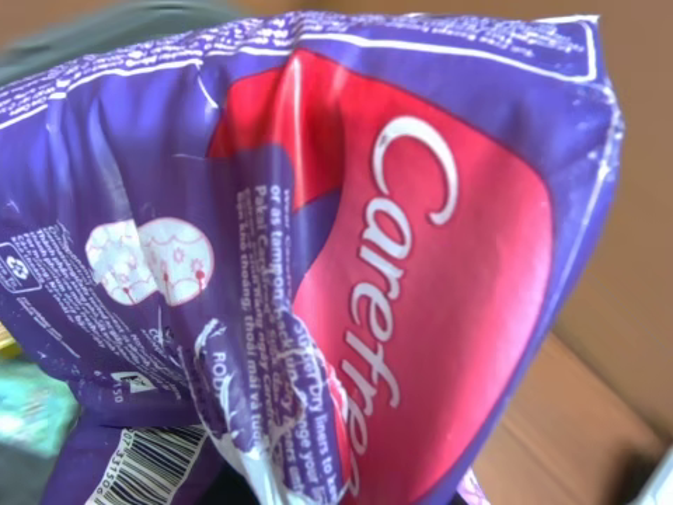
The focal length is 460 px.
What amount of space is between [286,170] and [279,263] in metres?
0.012

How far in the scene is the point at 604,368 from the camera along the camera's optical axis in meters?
0.670

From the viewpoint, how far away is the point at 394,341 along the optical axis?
0.061 m

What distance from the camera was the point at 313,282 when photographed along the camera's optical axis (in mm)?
63

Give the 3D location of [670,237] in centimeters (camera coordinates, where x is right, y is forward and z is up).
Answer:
(35.8, 49.8, 1.6)

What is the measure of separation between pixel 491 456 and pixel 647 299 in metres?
0.271

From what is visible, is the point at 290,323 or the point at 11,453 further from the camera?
the point at 11,453

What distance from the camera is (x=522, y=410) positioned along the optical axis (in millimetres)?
621

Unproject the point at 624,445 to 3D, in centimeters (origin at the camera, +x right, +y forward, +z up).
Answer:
(40.3, 64.8, -27.1)

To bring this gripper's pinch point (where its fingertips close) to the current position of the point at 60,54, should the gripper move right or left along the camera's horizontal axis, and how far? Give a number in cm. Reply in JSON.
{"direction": "left", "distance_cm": 19.7}

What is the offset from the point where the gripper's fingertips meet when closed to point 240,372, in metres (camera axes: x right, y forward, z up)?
(-0.009, -0.030, 0.017)

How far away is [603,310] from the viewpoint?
0.614 metres

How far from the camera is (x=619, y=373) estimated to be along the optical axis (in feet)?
2.161

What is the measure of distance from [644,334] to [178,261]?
26.65 inches

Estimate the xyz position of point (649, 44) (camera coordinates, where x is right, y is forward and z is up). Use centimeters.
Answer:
(27.7, 41.2, 18.5)

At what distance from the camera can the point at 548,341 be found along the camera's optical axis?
679mm

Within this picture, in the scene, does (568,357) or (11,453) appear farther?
(568,357)

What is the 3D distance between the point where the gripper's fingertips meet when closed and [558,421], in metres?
0.650

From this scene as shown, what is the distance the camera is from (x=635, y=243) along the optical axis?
530 millimetres

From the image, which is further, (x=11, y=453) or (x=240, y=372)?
(x=11, y=453)

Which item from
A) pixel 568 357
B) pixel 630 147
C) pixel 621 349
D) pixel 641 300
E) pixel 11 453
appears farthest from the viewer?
pixel 568 357

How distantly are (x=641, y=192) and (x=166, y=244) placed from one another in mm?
552

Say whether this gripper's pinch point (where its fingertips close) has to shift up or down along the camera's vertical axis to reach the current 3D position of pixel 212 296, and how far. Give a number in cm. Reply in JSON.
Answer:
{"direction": "up", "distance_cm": 2.8}

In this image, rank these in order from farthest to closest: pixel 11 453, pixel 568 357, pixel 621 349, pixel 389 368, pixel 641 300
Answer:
pixel 568 357 > pixel 621 349 > pixel 641 300 > pixel 11 453 > pixel 389 368

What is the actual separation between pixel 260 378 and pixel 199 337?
0.011 m

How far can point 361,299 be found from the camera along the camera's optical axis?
0.062 metres

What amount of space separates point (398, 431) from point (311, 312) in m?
0.020
